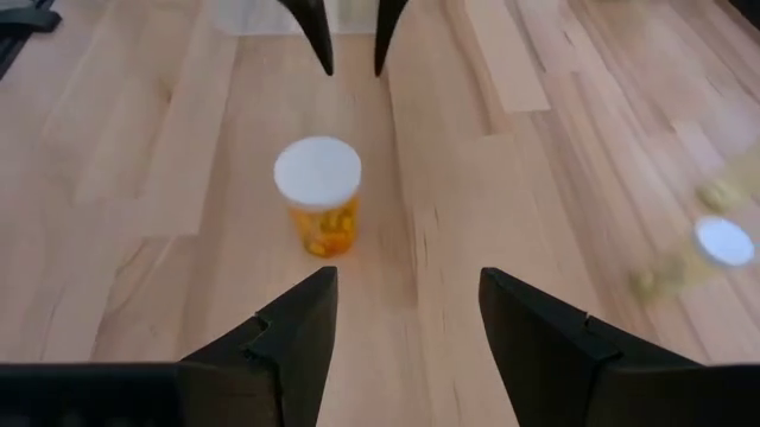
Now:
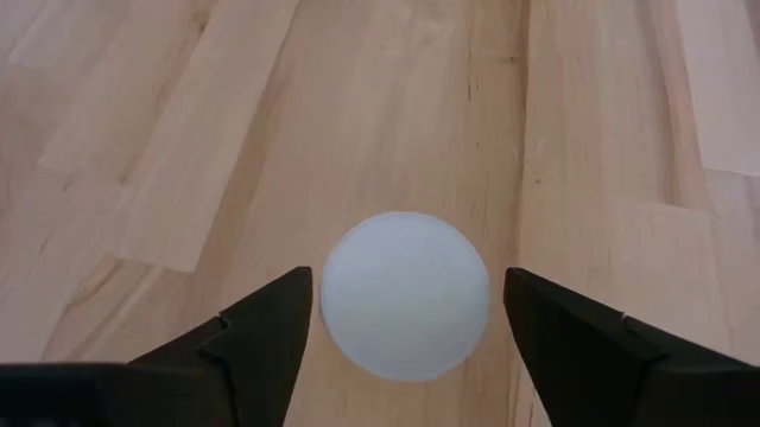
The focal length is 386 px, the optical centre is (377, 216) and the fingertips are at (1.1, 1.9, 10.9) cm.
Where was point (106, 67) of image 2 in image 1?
[109, 131]
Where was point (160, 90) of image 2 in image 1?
[149, 140]
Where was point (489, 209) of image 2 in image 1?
[379, 160]
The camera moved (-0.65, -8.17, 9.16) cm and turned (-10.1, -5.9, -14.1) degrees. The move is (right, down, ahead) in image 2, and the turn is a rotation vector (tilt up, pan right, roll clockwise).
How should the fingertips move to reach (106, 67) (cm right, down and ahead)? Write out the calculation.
Match in image 1: (109, 131)
Lens distortion: small
With the camera's turn undone = (109, 131) rotated by (10.1, 5.9, 14.1) degrees = (184, 4)
Parallax in x = 184 − 106 = 78 px
Pixels from centre = 184 − 377 = -193 px
Depth = (focal length × move right − pixels from centre × move ahead) ÷ parallax = (386 × (-0.65) − (-193) × 9.16) ÷ 78 = (-250.9 − (-1767.88)) ÷ 78 = 1516.98 ÷ 78 = 19.4 cm
Right of the camera ≈ -13.8 cm
Down from the camera ≈ -7.7 cm
Offset = (right, down, depth) − fingertips = (-13.8, -7.7, 19.4) − (1.1, 1.9, 10.9) = (-14.9, -9.6, 8.5) cm
Is that point where the fingertips would close? no
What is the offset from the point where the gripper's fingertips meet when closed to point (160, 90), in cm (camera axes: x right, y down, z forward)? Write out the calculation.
Match in image 1: (149, 140)
Lens distortion: small
With the camera's turn undone = (149, 140) rotated by (10.1, 5.9, 14.1) degrees = (221, 22)
Parallax in y = 22 − 90 = -68 px
Pixels from centre = 22 − 216 = -194 px
Depth = (focal length × move down − pixels from centre × move ahead) ÷ parallax = (386 × (-8.17) − (-194) × 9.16) ÷ (-68) = (-3153.62 − (-1777.04)) ÷ (-68) = -1376.58 ÷ (-68) = 20.2 cm
Right of the camera = (x − centre x) × depth ÷ focal length = (160 − 377) × 20.2 ÷ 386 = -11.4 cm
Down from the camera = (y − centre y) × depth ÷ focal length = (90 − 216) × 20.2 ÷ 386 = -6.6 cm
Offset = (right, down, depth) − fingertips = (-11.4, -6.6, 20.2) − (1.1, 1.9, 10.9) = (-12.5, -8.5, 9.3) cm
Is that point where the fingertips would close? no
